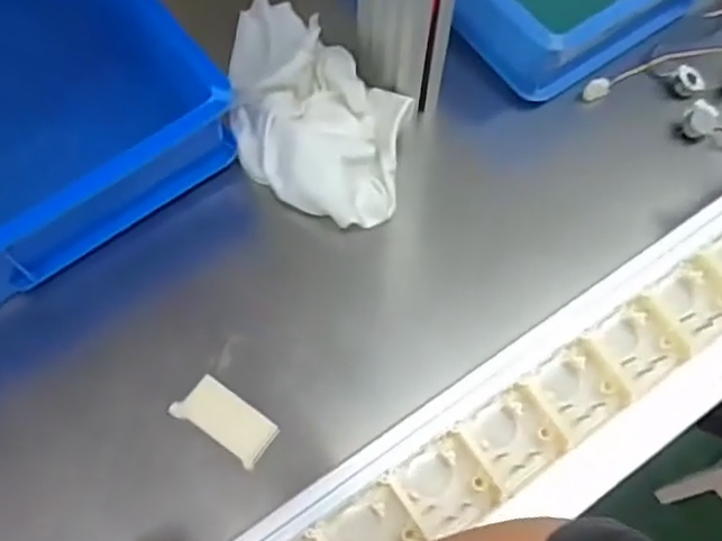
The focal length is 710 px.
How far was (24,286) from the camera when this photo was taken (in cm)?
58.2

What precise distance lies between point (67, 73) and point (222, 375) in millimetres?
744

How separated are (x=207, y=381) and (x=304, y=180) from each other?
19.0 cm

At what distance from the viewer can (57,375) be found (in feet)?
1.980

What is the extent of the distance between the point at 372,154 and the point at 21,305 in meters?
0.329

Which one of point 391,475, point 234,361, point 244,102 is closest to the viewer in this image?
point 391,475

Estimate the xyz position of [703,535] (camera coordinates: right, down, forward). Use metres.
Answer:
(0.634, 0.492, 1.311)

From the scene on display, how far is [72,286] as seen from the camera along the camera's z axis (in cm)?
60.9

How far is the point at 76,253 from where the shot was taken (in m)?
0.601

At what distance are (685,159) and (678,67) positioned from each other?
3.48 inches

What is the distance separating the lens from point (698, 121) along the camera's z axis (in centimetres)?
65.6

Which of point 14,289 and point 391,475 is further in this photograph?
point 14,289

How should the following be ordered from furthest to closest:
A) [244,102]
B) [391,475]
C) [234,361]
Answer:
[244,102] > [234,361] > [391,475]

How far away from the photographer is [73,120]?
1163 millimetres

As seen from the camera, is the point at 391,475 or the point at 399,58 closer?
the point at 391,475

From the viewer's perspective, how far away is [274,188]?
636 mm

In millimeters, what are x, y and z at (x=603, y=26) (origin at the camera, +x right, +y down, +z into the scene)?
(209, -210, 609)

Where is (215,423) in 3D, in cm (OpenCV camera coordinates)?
(-11.3, 11.8, 54.6)

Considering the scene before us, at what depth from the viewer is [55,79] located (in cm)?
110.6

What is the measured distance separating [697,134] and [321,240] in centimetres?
36.3

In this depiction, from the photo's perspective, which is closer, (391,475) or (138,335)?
(391,475)

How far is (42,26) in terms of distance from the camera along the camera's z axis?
1.016m

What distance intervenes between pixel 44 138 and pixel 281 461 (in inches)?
32.28
